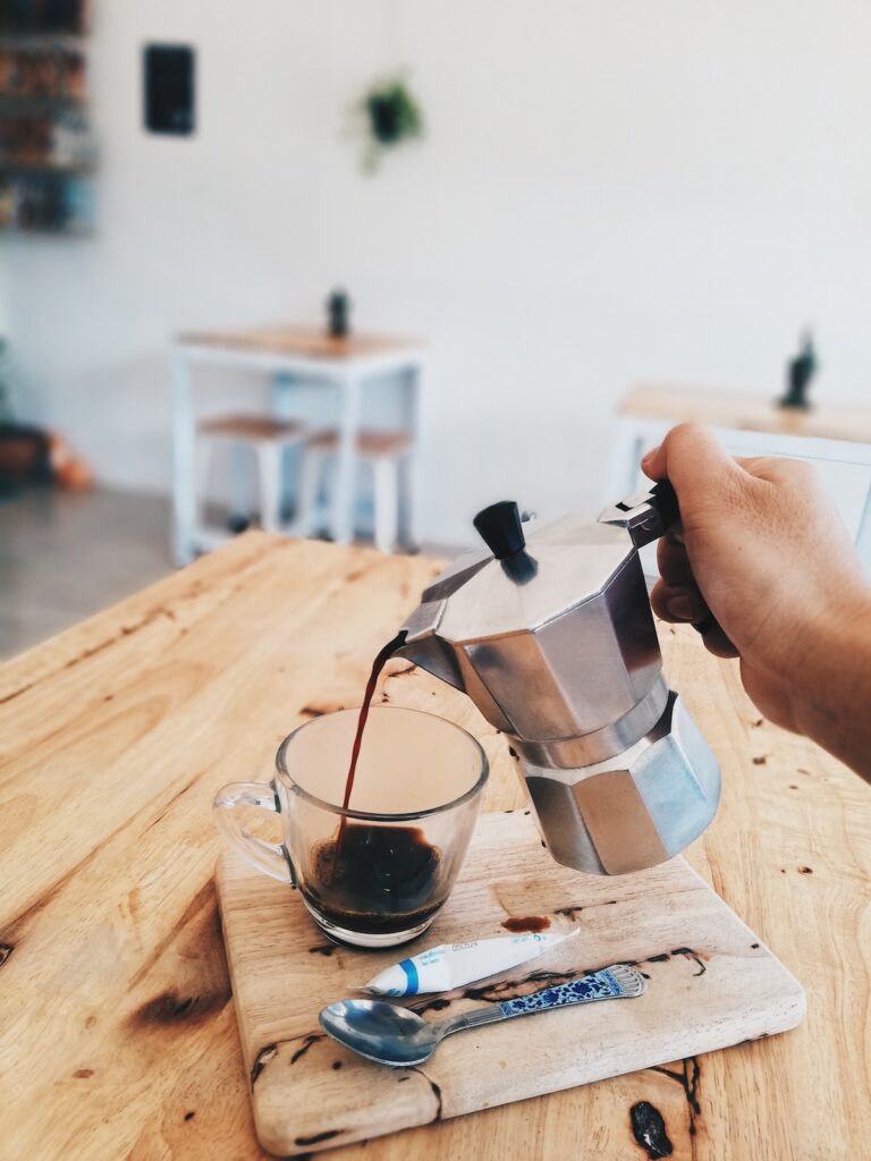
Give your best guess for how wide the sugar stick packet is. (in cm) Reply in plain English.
Best guess: 1.5 cm.
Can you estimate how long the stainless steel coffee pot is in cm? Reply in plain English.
15.1 cm.
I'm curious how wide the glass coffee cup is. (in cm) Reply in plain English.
Roughly 9.5 cm.
